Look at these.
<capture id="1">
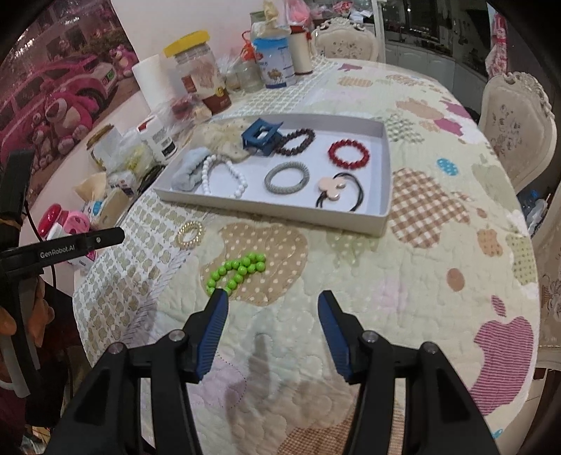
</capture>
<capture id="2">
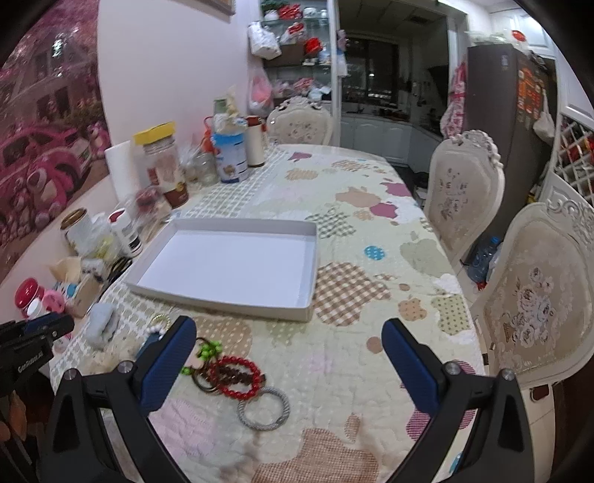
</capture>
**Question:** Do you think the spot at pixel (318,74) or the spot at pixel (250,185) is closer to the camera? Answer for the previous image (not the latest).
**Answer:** the spot at pixel (250,185)

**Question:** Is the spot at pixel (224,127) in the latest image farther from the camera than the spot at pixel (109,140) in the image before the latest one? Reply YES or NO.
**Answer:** YES

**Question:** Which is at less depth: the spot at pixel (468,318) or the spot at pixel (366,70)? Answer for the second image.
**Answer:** the spot at pixel (468,318)

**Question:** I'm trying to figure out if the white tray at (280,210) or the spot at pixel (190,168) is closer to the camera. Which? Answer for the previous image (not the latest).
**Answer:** the white tray at (280,210)

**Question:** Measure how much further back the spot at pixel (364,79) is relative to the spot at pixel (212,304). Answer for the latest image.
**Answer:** 2410mm

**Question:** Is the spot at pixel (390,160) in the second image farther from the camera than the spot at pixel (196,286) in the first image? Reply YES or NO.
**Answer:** YES

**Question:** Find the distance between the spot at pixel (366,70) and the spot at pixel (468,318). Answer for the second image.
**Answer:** 3990mm

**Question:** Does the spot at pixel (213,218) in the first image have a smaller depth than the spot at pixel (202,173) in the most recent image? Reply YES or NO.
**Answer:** YES

